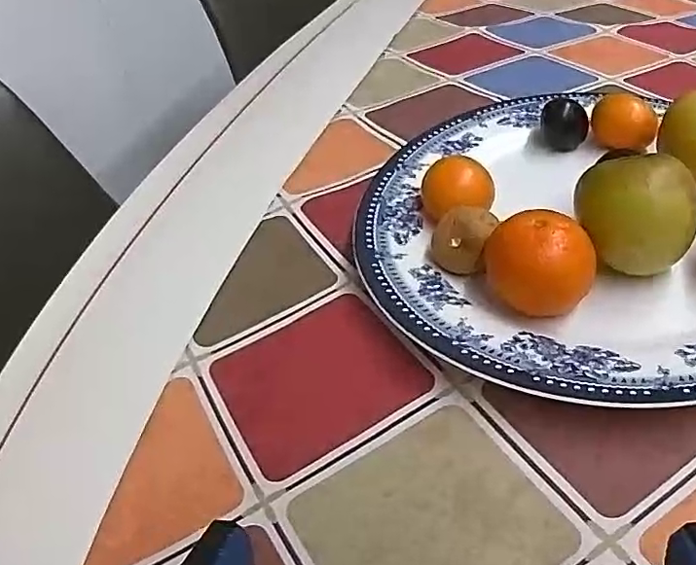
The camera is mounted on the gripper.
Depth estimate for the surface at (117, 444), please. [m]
0.221
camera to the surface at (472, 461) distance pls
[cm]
17.7
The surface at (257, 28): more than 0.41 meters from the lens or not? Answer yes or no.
Yes
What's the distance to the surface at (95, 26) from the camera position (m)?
0.904
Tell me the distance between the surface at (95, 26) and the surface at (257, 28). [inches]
14.1
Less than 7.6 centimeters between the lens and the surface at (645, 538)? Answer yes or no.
No
